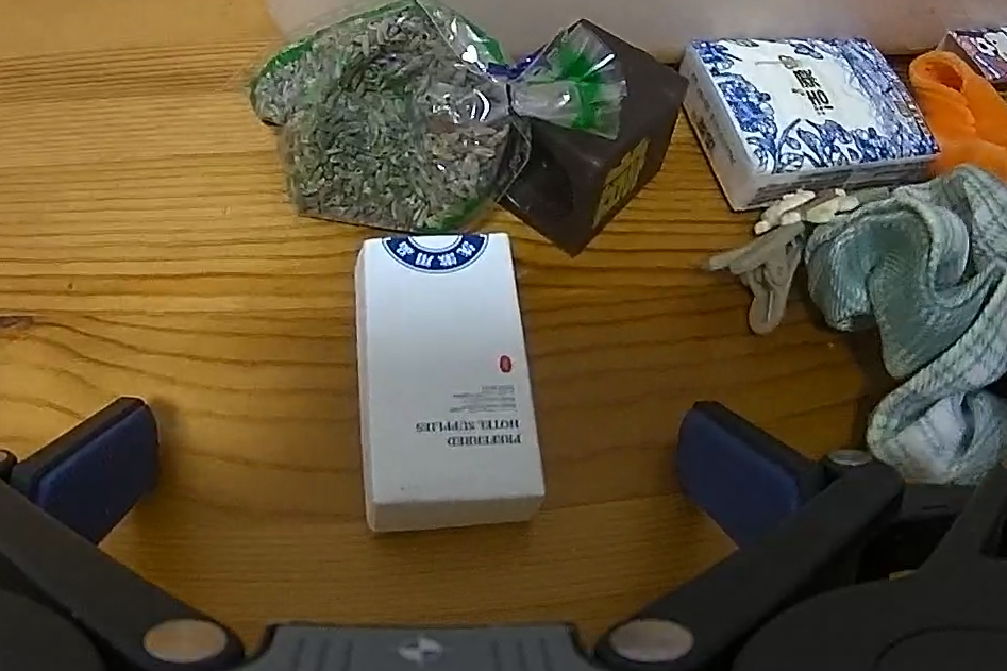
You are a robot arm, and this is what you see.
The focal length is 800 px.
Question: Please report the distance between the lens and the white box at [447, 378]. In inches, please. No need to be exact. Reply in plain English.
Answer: I'd estimate 6 inches.

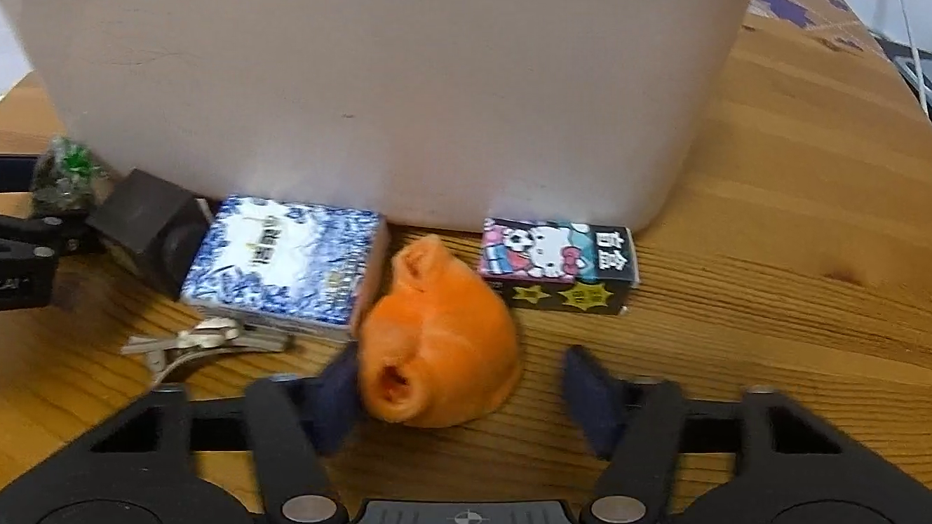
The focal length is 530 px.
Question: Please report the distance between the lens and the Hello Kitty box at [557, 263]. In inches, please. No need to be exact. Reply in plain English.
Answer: I'd estimate 6 inches.

